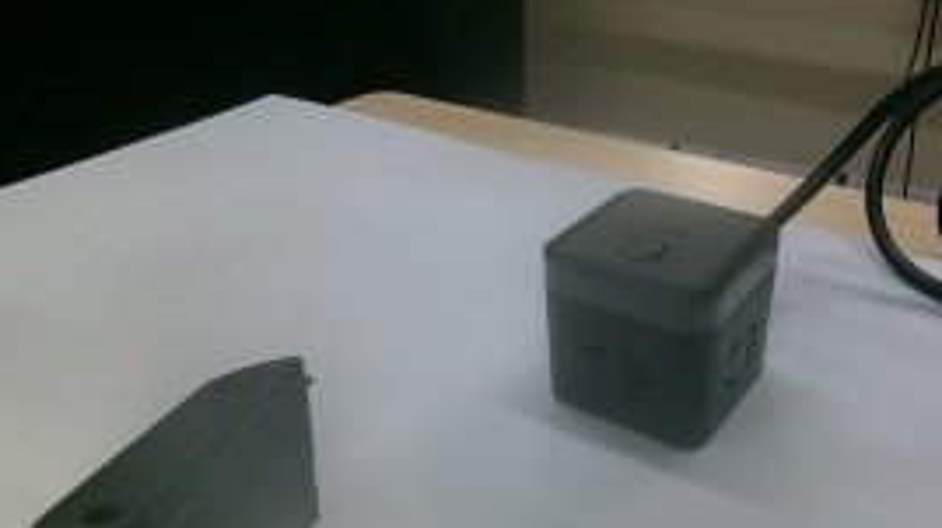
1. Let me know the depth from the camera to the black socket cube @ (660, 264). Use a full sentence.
From the viewpoint of this photo, the black socket cube @ (660, 264) is 22.3 centimetres away.
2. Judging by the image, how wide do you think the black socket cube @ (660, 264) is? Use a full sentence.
The width of the black socket cube @ (660, 264) is 7.4 centimetres.
